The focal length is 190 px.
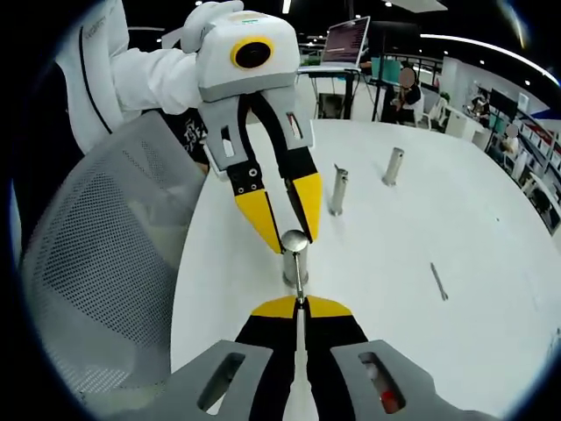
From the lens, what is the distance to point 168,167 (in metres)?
0.239

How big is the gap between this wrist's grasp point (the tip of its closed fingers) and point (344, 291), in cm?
6.4

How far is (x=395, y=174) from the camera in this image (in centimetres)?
26.6

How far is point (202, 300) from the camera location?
0.159 meters

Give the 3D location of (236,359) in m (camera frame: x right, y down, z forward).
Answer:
(-0.020, 0.053, 0.051)

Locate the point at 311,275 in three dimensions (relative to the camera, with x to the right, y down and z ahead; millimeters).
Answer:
(20, 61, 179)

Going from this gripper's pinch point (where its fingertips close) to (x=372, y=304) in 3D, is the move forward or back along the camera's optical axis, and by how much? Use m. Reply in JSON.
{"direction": "forward", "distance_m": 0.028}

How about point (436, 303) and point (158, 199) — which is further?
point (158, 199)

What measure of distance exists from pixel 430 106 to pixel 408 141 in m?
2.288

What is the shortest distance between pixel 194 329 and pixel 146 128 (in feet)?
0.933

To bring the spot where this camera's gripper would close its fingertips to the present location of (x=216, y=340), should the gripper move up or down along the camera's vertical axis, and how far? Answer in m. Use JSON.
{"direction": "down", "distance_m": 0.053}

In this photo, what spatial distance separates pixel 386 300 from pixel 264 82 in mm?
220

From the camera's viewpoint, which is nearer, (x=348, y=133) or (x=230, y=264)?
(x=230, y=264)

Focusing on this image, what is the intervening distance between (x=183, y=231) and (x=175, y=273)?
0.065 meters

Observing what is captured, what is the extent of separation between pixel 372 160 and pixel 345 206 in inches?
6.28

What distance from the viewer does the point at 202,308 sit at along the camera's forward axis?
0.153 metres

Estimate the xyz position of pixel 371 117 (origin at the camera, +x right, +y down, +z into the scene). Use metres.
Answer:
(0.895, -1.092, 1.750)

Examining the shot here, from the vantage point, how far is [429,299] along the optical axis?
145mm

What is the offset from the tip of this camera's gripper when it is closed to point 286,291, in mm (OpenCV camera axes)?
(-9, 12, 43)

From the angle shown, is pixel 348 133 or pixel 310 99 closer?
pixel 348 133

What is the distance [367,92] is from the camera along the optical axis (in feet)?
5.191

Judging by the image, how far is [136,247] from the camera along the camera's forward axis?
16.0cm

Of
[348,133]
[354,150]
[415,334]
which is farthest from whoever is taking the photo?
[348,133]

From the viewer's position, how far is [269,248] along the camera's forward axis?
0.670ft

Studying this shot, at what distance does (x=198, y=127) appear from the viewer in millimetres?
715

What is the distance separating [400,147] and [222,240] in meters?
0.453

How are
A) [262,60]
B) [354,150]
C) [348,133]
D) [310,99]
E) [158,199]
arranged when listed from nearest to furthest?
[262,60] < [158,199] < [354,150] < [348,133] < [310,99]
